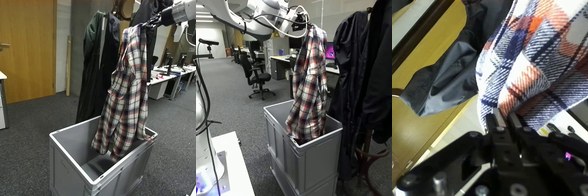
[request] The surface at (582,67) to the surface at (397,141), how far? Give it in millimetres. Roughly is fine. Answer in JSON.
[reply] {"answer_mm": 2381}
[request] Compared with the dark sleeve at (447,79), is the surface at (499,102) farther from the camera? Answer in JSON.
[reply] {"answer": false}
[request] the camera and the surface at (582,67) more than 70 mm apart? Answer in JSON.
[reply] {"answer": true}
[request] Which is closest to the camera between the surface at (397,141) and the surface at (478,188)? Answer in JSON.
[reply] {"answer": "surface at (478,188)"}
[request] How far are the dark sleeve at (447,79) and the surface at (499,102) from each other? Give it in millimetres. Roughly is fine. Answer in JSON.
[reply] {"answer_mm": 217}
